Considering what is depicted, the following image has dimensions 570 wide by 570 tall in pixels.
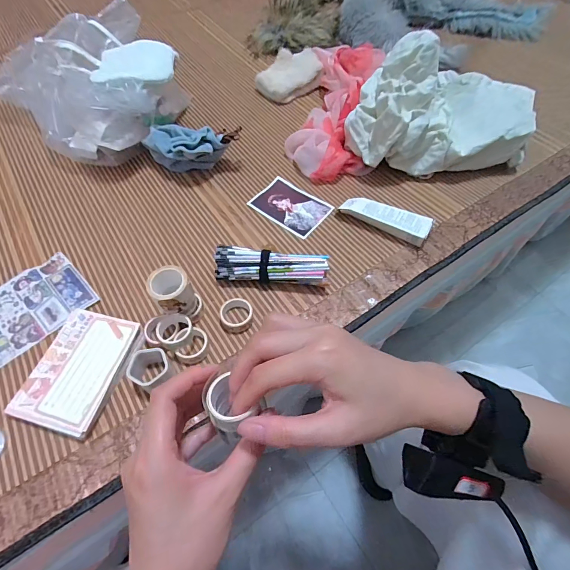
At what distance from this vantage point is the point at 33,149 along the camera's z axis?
565mm

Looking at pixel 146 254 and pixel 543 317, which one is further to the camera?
pixel 543 317

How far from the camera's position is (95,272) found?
43.6 centimetres

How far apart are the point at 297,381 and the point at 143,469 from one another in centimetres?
10.5

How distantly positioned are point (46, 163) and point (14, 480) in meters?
0.47

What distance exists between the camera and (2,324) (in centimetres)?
39.6

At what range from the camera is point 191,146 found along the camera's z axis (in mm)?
493

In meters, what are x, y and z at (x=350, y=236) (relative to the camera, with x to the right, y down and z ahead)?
(0.090, -0.066, 0.470)

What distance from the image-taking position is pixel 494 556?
0.987 feet

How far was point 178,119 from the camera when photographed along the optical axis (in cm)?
62.2

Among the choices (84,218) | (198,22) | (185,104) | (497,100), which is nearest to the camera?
(84,218)

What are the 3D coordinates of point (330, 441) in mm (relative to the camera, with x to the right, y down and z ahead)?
(28, 95, 206)

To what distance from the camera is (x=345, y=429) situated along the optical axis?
8.17 inches

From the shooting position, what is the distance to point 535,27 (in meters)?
0.85

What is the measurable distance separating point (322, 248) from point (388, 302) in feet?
0.37

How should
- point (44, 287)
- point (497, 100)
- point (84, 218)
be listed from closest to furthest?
point (44, 287) < point (84, 218) < point (497, 100)

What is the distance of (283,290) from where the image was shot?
42.3 centimetres

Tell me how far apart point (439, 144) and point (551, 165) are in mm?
224

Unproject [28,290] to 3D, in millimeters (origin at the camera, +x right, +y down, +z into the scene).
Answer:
(-312, 7, 416)

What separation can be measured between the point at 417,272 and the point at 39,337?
453 millimetres

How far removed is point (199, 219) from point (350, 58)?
1.503 feet

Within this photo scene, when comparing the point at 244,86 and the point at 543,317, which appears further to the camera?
the point at 543,317

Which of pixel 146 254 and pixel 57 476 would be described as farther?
pixel 146 254
